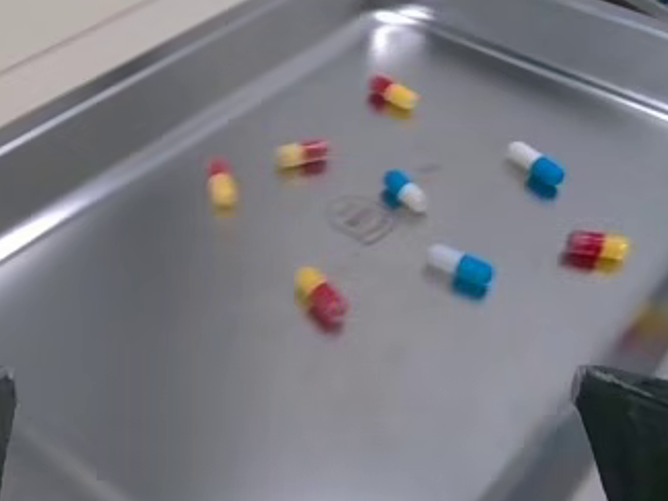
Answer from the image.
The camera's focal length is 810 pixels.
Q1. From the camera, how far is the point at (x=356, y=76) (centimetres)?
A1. 33.9

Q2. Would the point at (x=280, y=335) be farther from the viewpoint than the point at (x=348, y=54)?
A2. no

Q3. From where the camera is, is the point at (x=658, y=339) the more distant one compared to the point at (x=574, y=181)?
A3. no

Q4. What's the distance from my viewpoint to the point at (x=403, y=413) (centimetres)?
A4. 21.1

